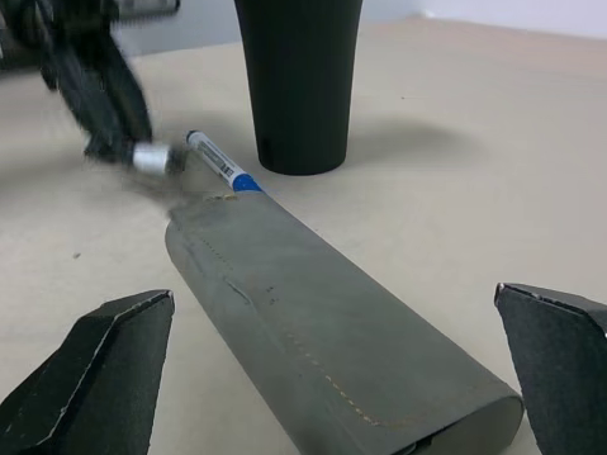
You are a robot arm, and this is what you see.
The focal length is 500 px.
Input: As seen in the photo, which lies farther from the camera: point (304, 385) or point (61, 281)?
A. point (61, 281) B. point (304, 385)
Output: A
Input: What is the direct line distance between point (202, 176) and point (304, 385)?
A. 0.389 m B. 0.197 m
Output: B
Input: Depth to point (356, 448), please.
A. 0.110 m B. 0.076 m
Output: A
Input: Distance from camera: which is greater, point (202, 176) or point (166, 217)?
A. point (202, 176) B. point (166, 217)
Output: A
Input: Could you estimate how far point (14, 251) is from the camera?
A. 0.450 m B. 0.229 m C. 1.737 m D. 0.884 m
Output: B
